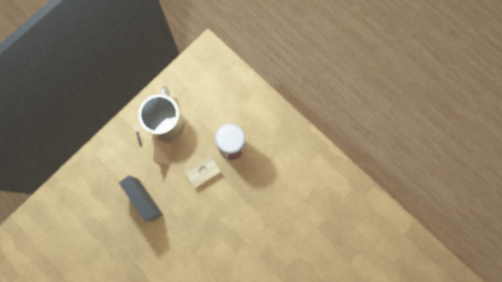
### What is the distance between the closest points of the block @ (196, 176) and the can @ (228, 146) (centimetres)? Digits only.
2

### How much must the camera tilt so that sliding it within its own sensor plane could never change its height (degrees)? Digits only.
10

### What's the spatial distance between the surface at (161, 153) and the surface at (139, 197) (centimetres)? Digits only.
12

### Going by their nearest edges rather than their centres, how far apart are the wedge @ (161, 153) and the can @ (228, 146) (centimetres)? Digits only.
12

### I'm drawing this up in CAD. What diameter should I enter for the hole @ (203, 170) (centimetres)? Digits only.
2

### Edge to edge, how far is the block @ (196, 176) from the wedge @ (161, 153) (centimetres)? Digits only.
4

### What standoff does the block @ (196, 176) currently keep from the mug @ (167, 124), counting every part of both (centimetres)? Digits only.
8

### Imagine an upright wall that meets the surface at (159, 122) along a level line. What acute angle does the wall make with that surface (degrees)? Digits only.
90

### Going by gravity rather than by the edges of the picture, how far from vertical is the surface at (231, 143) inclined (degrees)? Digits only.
89

